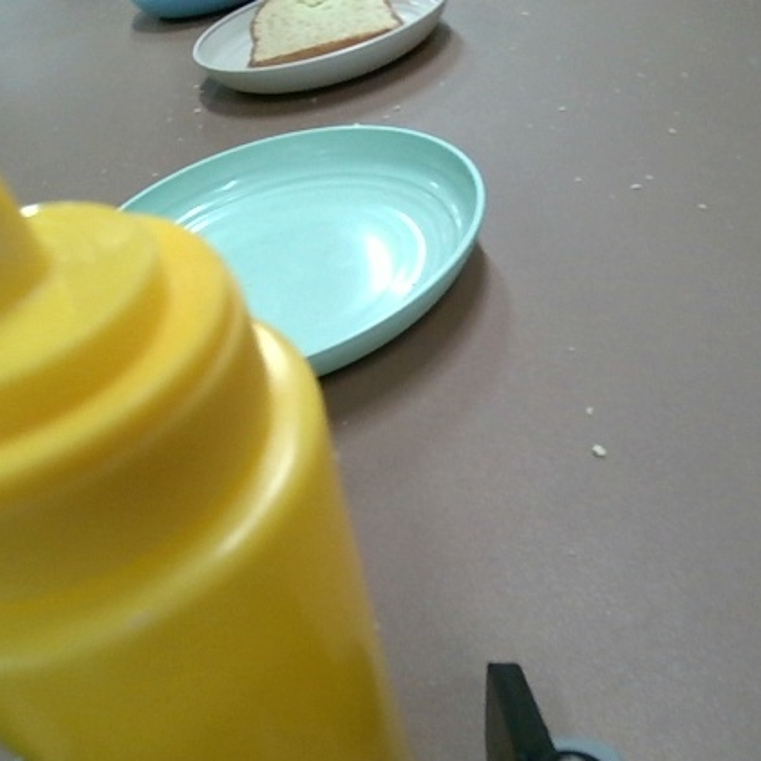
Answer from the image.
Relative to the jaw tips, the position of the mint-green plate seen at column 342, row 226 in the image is higher.
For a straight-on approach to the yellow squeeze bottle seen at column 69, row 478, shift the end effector 1 cm left and 7 cm up.
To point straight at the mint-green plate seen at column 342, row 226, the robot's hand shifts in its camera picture up.
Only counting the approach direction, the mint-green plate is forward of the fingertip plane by 20 cm.
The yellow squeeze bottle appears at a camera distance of 5 cm.
